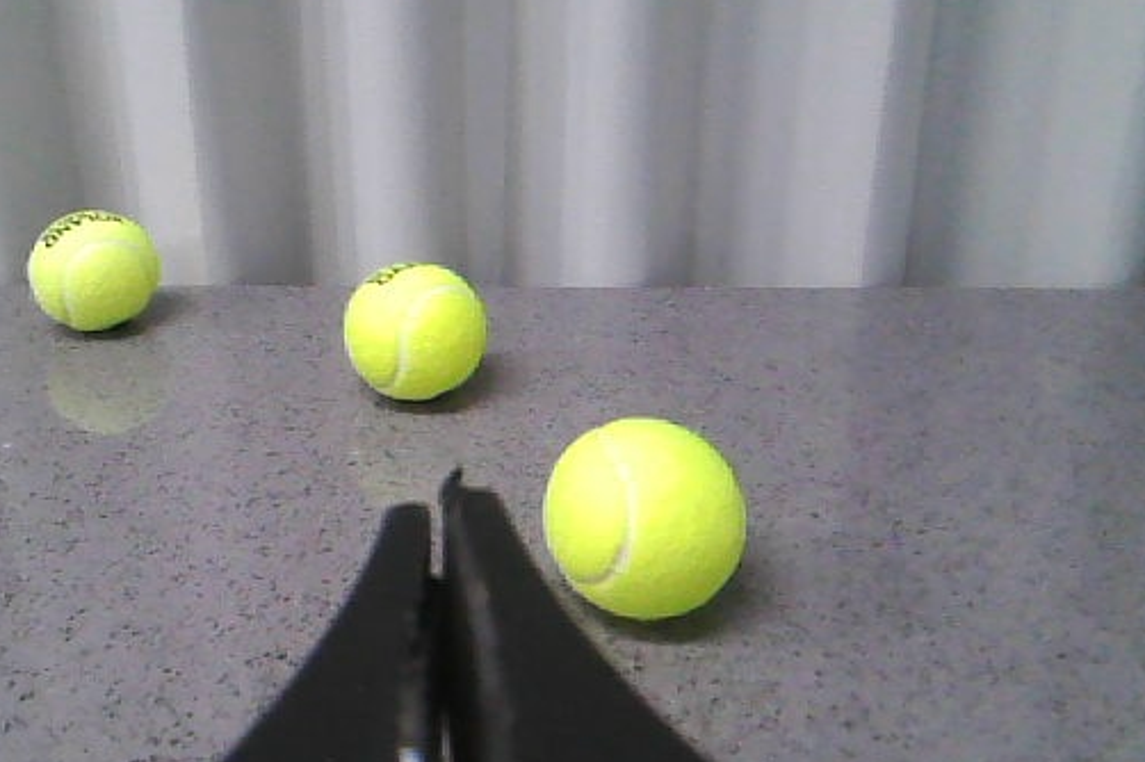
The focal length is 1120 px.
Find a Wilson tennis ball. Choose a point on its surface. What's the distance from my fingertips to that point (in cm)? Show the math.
Where the fingertips would meet: at (452, 580), depth ~ 11.7 cm
Wilson tennis ball: at (642, 503), depth ~ 35.9 cm
Forward = object depth - fingertip depth = 35.9 - 11.7 = 24.2 cm
Right of the fingertips ~ 6.7 cm
Down from the fingertips ~ 4.1 cm
Straight-line distance = sqrt(forward**2 + right**2 + down**2) = sqrt(24.2**2 + 6.7**2 + 4.1**2) = 25.4 cm
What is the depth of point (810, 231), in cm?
68.4
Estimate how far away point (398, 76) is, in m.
0.653
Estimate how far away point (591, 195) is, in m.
0.677
